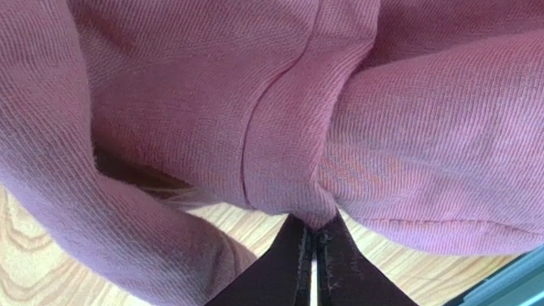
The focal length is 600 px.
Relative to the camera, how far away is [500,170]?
0.386 feet

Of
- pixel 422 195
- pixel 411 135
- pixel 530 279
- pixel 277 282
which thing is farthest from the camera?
pixel 530 279

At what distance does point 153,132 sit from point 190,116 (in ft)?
0.033

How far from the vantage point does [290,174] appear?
11.9 centimetres

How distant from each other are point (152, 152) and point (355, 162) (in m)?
0.044

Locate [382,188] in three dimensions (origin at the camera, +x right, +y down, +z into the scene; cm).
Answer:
(2.5, 0.8, 13.4)

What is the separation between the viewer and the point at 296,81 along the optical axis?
0.120 metres

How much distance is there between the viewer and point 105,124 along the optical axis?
0.135 metres

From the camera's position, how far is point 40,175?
0.109 meters

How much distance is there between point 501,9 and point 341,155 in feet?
0.152

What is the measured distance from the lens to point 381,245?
0.214m

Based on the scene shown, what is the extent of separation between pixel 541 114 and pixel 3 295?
0.700 feet

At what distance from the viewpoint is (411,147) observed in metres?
0.117

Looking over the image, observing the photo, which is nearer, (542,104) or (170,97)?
(542,104)

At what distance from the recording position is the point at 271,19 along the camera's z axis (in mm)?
122

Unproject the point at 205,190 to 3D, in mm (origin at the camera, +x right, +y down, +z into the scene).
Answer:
(-14, 8, 135)

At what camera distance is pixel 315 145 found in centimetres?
11.6

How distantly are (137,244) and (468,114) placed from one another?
0.072 metres

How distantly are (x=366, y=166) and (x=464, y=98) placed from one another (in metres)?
0.028

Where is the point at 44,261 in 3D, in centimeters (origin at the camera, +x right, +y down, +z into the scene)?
(-8.1, 3.9, 21.9)

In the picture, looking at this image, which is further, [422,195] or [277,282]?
[422,195]

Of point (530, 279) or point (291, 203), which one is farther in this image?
point (530, 279)

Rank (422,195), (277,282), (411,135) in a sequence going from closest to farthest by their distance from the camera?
(277,282) < (411,135) < (422,195)
